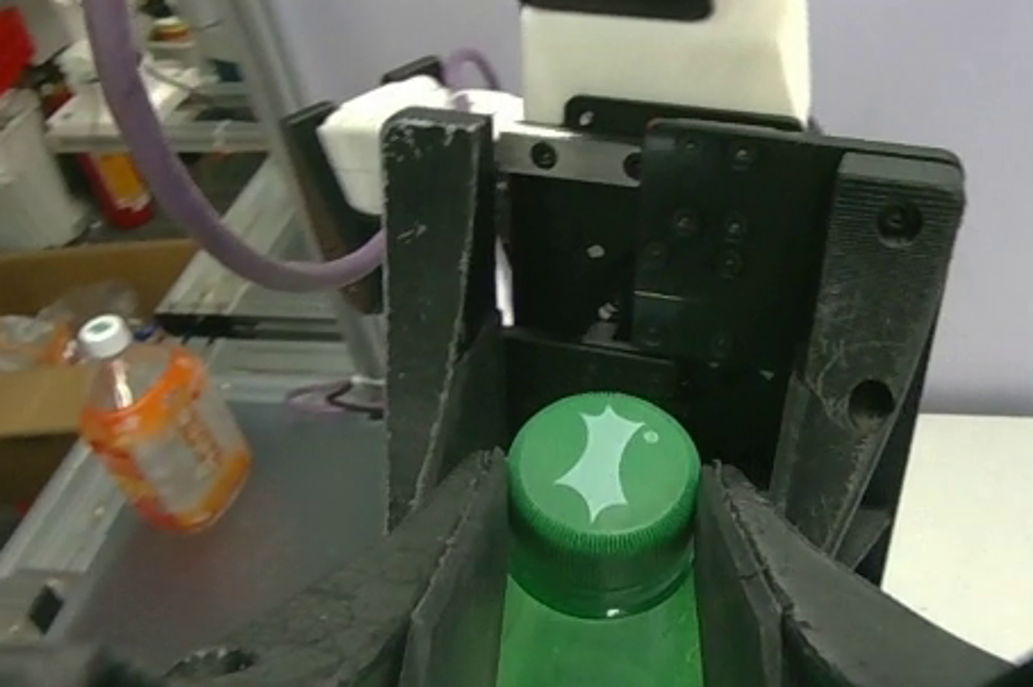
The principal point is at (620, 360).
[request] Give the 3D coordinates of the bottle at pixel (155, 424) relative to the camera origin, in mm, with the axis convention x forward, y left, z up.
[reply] (768, 363, -50)
